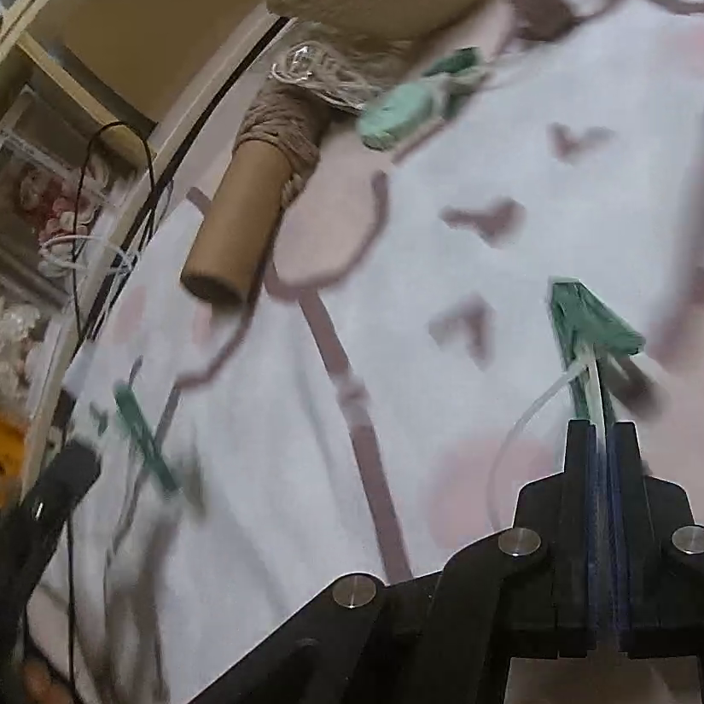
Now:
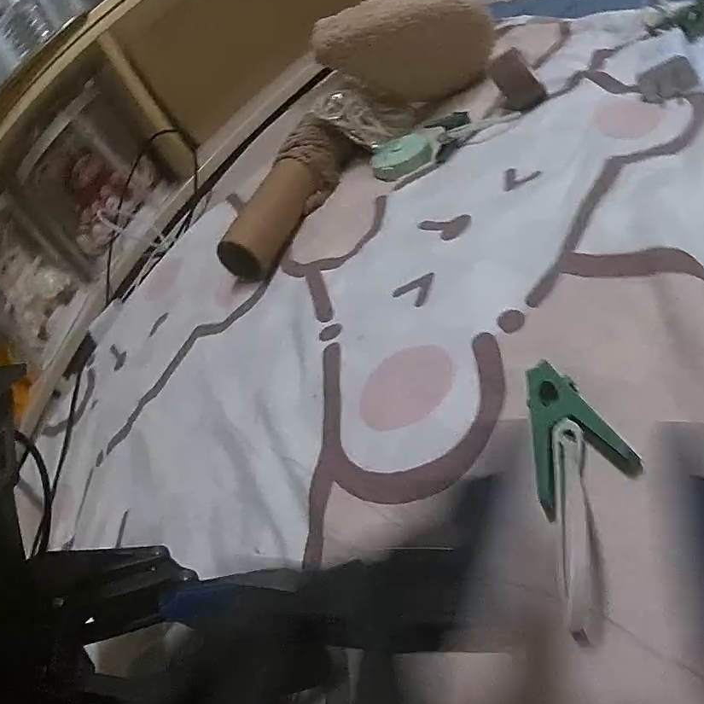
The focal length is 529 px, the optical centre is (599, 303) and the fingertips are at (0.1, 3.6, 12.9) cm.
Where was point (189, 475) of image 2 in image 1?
[216, 601]
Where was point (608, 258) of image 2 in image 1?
out of view
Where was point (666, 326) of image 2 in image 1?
out of view
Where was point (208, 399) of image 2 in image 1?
[211, 488]
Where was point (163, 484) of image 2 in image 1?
[189, 610]
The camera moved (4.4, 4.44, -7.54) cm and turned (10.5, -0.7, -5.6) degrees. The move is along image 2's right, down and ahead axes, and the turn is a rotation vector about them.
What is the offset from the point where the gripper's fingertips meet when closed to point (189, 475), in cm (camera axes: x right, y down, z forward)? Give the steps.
Same point in image 1: (216, 601)
Lens distortion: too large to triangulate
Estimated depth ≈ 20.4 cm
Right of the camera ≈ -21.5 cm
Down from the camera ≈ 9.0 cm
Offset = (right, down, depth) - fingertips = (-21.5, 9.0, 20.4) - (0.1, 3.6, 12.9) = (-21.6, 5.4, 7.5) cm
Would closing now pinch that exact spot? no
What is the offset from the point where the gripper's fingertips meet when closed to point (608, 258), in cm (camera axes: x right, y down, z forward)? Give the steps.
Same point in image 1: out of view, so can't triangulate
Estimated depth ≈ 21.3 cm
Right of the camera = (x - centre x) · depth / focal length = (608 - 599) · 21.3 / 529 = 0.4 cm
Down from the camera = (y - centre y) · depth / focal length = (258 - 303) · 21.3 / 529 = -1.8 cm
Offset = (right, down, depth) - fingertips = (0.4, -1.8, 21.3) - (0.1, 3.6, 12.9) = (0.3, -5.4, 8.4) cm
Would closing now pinch that exact spot? no
